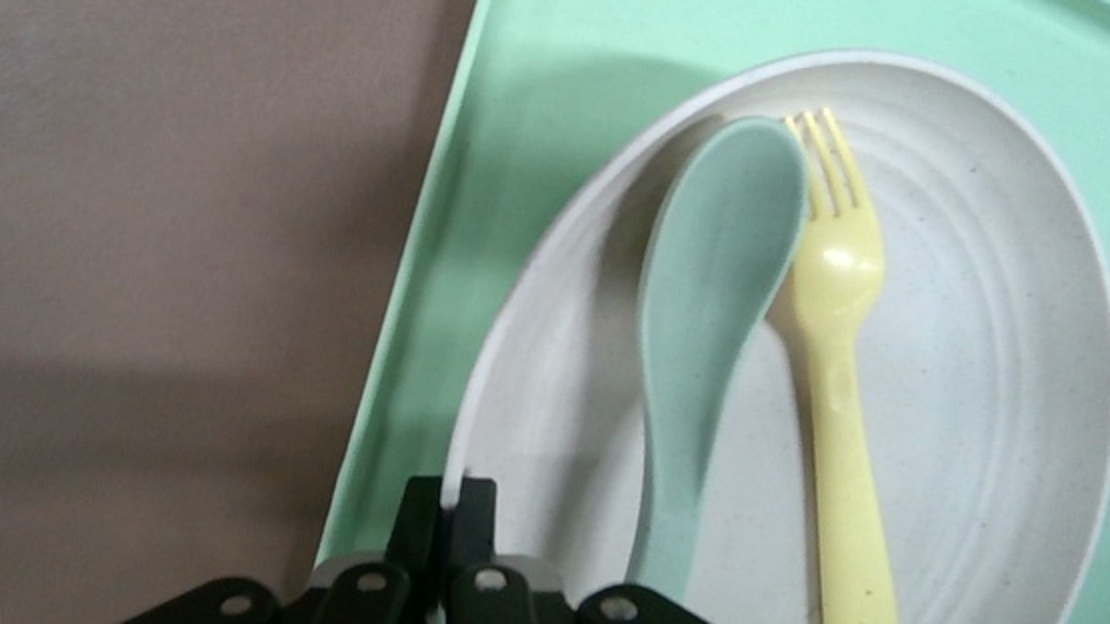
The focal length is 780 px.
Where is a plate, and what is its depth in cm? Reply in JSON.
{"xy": [987, 351], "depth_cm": 21.7}
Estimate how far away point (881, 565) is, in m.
0.211
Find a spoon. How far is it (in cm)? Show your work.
Pixel: (729, 221)
Endpoints: (642, 494), (763, 119)
Span in pixels = √((763 - 642)² + (494 - 119)²) = 394 px
Real span ≈ 9.0 cm
Depth = focal length · real span / span in pixels = 780 · 9.0 / 394 = 17.8 cm
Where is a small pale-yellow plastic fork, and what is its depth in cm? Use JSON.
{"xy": [837, 273], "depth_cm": 19.8}
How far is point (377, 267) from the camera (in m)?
0.202
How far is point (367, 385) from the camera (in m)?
0.199
